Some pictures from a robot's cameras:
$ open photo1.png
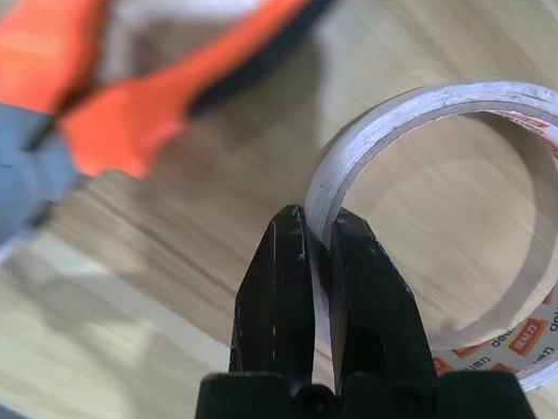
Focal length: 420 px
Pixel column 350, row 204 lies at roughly 4.6 inches from the camera.
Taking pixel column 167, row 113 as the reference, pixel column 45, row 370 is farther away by 0.9 inches.
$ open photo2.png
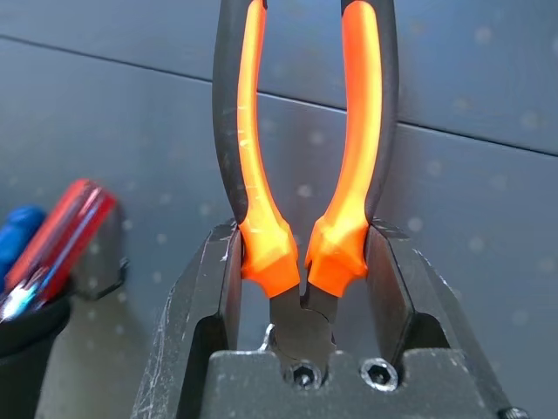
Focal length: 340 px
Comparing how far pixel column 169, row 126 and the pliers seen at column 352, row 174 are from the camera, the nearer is the pliers seen at column 352, row 174.
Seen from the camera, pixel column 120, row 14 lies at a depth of 7.0 inches.
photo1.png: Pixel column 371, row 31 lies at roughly 4.1 inches from the camera.
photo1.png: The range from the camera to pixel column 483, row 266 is 5.0 inches.
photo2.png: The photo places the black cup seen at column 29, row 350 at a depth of 5.9 inches.
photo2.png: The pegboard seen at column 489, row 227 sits 5.4 inches from the camera.
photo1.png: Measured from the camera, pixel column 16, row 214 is 3.8 inches away.
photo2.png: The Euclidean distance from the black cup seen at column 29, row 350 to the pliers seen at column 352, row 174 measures 6.1 inches.
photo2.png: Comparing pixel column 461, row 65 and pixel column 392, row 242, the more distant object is pixel column 461, row 65.
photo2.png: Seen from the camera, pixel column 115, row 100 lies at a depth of 7.6 inches.
